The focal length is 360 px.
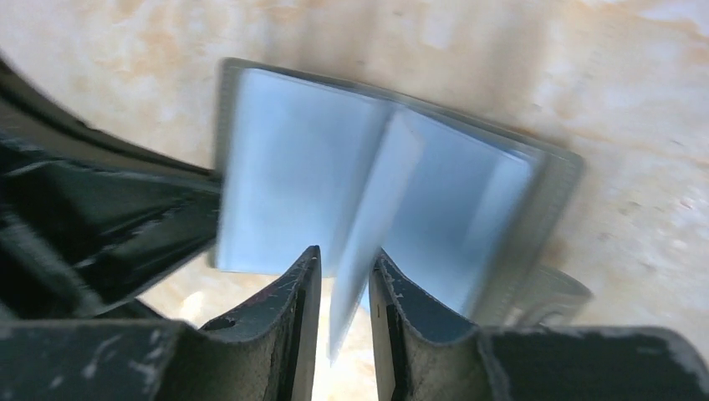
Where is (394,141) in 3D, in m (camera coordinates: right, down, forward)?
(0.015, -0.024, 0.139)

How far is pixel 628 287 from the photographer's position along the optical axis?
0.136 metres

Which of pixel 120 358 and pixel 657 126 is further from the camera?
pixel 657 126

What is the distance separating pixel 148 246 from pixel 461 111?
144mm

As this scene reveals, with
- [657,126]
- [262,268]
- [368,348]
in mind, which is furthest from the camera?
[368,348]

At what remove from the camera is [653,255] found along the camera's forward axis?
0.130 meters

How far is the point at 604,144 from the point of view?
0.427ft

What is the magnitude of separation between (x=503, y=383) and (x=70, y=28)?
37.4cm

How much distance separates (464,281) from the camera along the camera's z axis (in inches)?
6.14

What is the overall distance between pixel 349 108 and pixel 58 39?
0.293m

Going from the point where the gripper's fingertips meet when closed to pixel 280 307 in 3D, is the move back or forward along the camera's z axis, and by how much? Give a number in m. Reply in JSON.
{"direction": "back", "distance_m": 0.065}

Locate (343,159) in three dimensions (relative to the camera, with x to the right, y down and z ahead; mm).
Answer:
(-5, -19, 157)

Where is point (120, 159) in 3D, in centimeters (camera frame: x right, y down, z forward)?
(-9.1, -1.7, 14.0)

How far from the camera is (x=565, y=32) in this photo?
129 mm

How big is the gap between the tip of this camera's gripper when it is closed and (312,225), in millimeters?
26

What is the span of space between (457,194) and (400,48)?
2.70 inches

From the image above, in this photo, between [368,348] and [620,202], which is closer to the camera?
[620,202]

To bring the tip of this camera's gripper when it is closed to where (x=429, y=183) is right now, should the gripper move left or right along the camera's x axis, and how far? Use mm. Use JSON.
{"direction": "right", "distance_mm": 35}

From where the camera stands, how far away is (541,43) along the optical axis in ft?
0.436

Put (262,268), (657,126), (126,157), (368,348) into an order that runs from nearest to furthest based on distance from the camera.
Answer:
(657,126) < (126,157) < (262,268) < (368,348)

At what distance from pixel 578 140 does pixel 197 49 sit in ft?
0.690

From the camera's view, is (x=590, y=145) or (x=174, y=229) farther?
(x=174, y=229)

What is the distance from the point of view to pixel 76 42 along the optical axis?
280 mm

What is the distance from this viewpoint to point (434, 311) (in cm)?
8.3

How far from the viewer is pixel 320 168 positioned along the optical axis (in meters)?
0.159

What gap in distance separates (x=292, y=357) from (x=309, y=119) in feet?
0.333

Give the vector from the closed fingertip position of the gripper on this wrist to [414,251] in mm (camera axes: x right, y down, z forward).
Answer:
(30, 1, 11)
